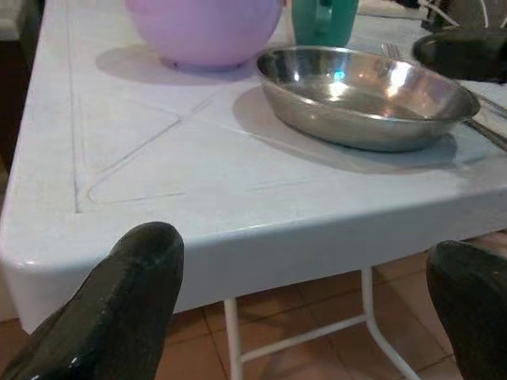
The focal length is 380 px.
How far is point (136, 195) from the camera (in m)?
0.173
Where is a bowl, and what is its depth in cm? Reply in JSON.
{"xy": [364, 100], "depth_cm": 30.1}
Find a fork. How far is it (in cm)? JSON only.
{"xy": [504, 143], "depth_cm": 26.9}
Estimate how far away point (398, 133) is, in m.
0.231
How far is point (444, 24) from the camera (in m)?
0.734
